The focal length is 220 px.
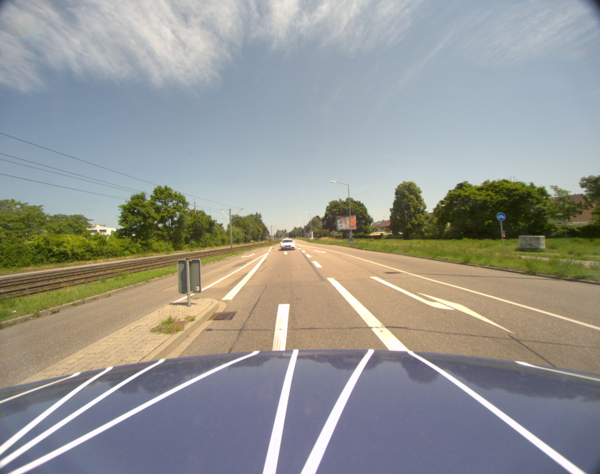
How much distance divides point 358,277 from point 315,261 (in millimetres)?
6137

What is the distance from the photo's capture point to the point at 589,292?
6242mm

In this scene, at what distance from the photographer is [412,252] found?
18722mm

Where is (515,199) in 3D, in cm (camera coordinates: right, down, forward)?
(3219, -561, 3385)

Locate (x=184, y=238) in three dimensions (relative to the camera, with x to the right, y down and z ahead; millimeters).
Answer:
(-22031, 320, 42054)

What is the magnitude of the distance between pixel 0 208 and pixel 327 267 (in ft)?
321

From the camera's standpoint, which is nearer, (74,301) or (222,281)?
(74,301)

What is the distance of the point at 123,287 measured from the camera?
8260mm

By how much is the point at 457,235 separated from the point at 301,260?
49932 mm

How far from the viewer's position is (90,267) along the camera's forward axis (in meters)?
18.3

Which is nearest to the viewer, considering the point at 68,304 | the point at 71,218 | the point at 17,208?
the point at 68,304

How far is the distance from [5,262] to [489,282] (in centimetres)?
3063

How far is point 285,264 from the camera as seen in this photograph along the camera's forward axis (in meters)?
13.9

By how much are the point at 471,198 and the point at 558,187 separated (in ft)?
30.0

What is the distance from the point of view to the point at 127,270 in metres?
15.9

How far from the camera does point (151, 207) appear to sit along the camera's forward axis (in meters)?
33.3

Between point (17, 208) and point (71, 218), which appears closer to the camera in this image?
point (17, 208)

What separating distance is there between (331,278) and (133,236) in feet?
109

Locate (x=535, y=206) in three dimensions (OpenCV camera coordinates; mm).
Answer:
(34344, -4406, 33106)

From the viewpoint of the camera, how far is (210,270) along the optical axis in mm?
13183

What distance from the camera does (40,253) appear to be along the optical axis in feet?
63.0

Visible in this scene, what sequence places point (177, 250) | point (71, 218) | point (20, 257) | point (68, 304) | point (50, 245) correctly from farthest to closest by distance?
1. point (71, 218)
2. point (177, 250)
3. point (50, 245)
4. point (20, 257)
5. point (68, 304)

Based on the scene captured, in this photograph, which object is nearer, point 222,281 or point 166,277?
point 222,281
